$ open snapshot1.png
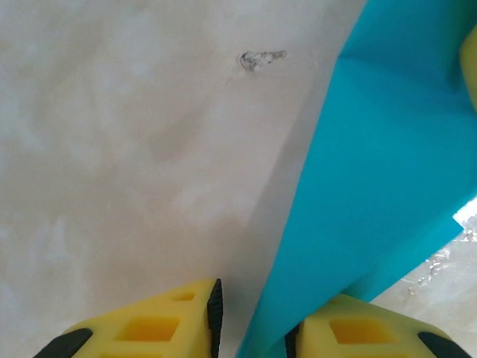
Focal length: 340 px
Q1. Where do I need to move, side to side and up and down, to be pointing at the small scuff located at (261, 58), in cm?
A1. Right: 0.2 cm / up: 6.1 cm.

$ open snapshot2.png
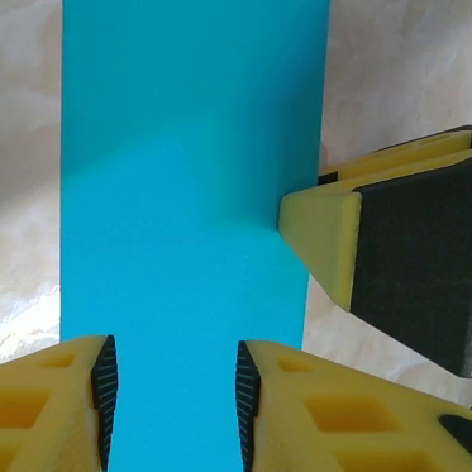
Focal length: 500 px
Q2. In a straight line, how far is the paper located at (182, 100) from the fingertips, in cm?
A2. 8.2 cm.

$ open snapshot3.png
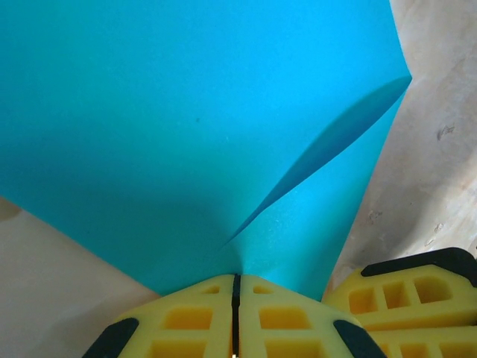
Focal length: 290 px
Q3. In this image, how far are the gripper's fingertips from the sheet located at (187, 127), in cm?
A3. 5.5 cm.

